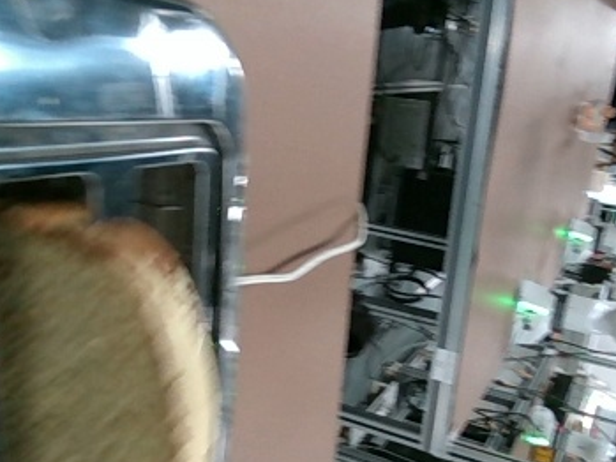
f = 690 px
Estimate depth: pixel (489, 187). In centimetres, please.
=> Looks like 139.9 centimetres.
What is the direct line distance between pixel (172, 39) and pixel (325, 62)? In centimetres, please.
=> Around 48.9 centimetres, point to point.
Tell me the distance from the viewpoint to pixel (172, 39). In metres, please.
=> It's roughly 0.225 metres from the lens.
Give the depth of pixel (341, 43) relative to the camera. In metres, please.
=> It's 0.721 metres away.
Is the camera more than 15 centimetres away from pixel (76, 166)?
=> yes
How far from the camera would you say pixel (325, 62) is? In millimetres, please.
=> Depth: 698 millimetres.
